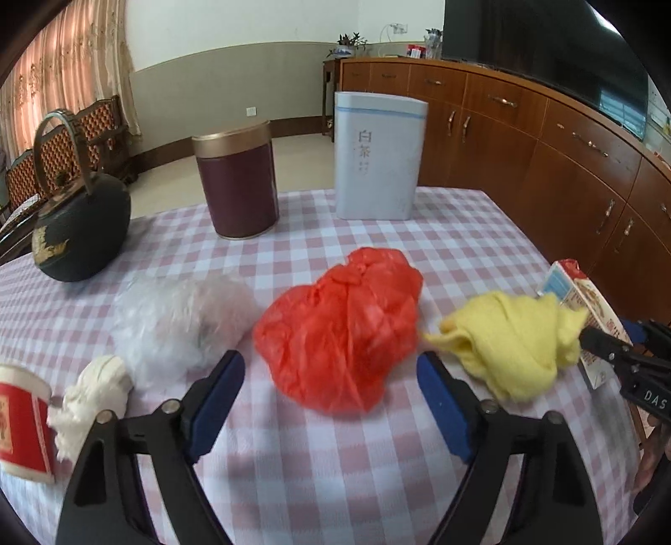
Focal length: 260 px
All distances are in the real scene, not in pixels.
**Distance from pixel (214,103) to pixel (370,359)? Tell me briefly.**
roughly 242.0 centimetres

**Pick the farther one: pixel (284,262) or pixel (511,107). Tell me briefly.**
Pixel (511,107) is the more distant one.

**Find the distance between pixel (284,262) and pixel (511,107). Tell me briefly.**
Somewhere around 100.6 centimetres.

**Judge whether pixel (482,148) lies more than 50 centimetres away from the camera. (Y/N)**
Y

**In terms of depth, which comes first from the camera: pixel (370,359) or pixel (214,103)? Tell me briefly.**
Pixel (370,359), it seems.

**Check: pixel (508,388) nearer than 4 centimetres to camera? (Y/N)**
N

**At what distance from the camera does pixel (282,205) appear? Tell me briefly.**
It's about 27.2 centimetres away.

